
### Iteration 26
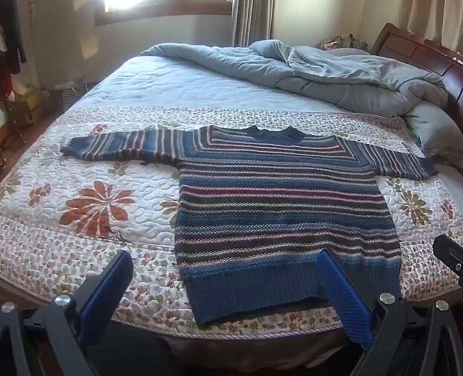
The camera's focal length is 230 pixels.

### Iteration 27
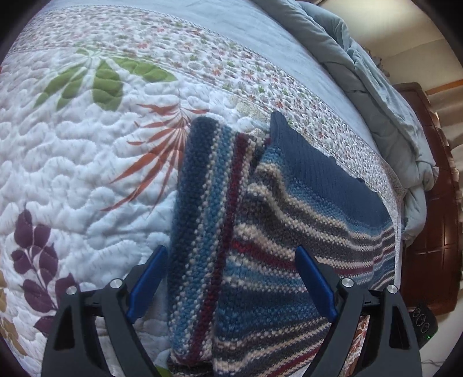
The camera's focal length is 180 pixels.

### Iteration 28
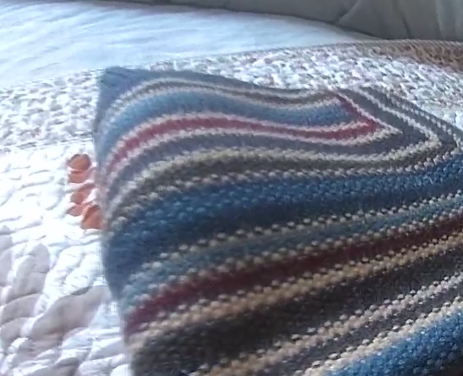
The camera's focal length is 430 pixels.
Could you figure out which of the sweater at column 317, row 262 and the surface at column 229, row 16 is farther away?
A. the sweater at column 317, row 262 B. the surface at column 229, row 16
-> B
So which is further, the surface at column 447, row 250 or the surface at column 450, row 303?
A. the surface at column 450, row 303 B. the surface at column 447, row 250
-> B
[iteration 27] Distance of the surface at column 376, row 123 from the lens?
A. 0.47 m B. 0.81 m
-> A
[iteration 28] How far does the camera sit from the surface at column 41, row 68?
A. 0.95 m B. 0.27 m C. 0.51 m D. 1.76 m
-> C
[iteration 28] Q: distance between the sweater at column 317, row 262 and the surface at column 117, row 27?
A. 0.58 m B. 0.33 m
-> A
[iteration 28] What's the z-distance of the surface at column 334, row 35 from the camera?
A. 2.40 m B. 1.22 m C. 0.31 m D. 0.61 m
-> D
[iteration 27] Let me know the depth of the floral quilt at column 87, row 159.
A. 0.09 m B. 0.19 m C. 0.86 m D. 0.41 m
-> A
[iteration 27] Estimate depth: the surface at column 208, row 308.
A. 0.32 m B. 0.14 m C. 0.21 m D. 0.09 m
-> D
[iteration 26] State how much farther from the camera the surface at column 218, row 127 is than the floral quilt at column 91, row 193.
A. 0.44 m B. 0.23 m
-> B
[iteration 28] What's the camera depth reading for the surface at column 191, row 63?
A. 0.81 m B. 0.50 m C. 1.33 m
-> B
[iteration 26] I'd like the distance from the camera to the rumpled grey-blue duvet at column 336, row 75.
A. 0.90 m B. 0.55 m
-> A
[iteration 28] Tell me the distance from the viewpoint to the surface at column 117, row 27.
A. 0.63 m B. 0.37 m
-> A
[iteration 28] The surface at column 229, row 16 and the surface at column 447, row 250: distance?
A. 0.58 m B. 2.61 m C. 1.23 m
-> A
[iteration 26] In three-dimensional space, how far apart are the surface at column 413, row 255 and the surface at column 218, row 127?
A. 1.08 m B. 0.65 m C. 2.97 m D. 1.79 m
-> B
